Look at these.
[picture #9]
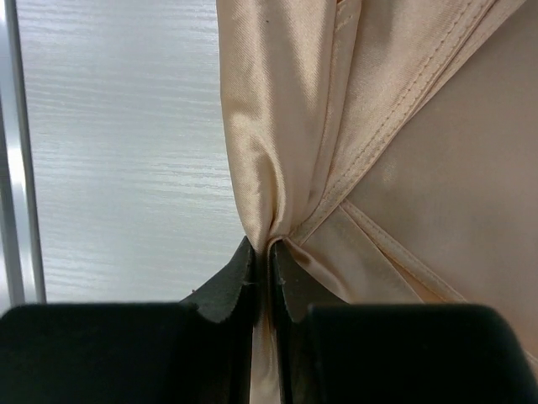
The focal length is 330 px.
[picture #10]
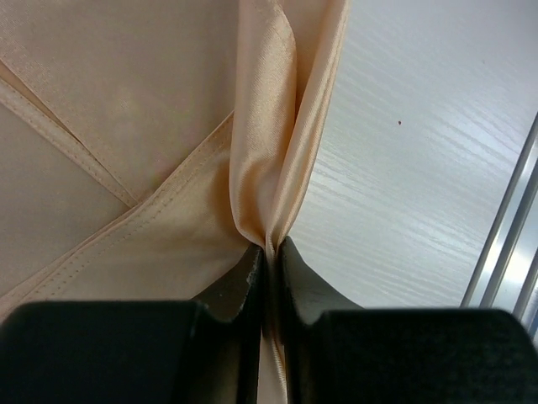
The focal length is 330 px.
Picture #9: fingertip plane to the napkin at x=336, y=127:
1 inch
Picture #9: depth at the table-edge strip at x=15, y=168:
7 inches
